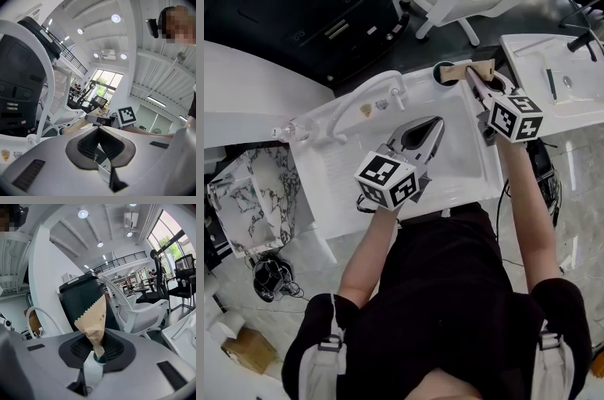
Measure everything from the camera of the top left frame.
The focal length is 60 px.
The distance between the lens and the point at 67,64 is 4.1 metres.
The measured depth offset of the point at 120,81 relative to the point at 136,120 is 4.3 metres.
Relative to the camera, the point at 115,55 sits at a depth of 3.9 metres.
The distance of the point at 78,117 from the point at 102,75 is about 5.2 metres.
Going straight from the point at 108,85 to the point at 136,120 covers 4.9 metres.
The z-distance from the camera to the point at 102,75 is 5.3 metres.
